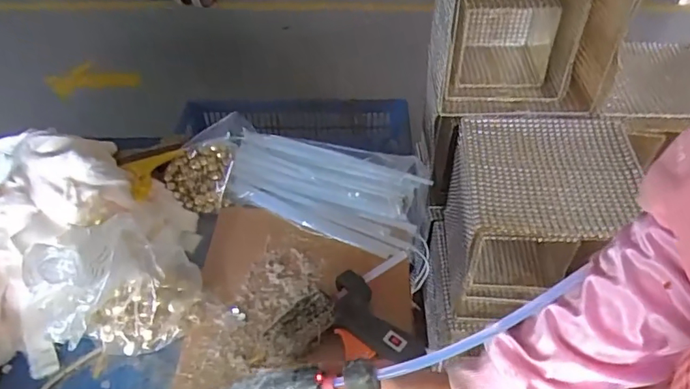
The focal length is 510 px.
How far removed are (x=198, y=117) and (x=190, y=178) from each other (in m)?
0.89

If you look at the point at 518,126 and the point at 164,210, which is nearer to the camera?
the point at 164,210

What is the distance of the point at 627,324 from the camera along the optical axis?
37.4 centimetres

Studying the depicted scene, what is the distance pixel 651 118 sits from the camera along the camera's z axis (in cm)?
100.1

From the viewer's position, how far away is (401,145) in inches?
73.42

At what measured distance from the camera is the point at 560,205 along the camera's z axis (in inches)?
30.83

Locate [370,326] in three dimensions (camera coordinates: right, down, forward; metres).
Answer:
(0.033, 0.175, 0.681)

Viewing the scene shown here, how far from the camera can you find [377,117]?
180.0 centimetres

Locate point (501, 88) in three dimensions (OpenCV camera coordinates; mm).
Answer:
(318, -215, 1037)

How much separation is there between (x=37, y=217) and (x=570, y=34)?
0.94 metres

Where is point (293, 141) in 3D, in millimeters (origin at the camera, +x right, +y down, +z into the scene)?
(-100, -102, 971)

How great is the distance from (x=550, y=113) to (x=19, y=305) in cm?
92.9

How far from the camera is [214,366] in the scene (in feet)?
2.20

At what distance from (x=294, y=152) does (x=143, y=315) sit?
404mm

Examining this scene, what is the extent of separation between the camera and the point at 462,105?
977 millimetres

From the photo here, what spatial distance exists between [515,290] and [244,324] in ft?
1.76

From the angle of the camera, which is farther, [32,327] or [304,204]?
[304,204]

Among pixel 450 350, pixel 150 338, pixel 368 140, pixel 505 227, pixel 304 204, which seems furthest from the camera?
pixel 368 140

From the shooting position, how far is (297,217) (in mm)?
854

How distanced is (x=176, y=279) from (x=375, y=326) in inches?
11.42

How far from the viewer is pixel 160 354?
70.2cm

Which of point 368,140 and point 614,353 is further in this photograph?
point 368,140

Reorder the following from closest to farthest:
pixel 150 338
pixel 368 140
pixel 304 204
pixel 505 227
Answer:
pixel 150 338 < pixel 505 227 < pixel 304 204 < pixel 368 140
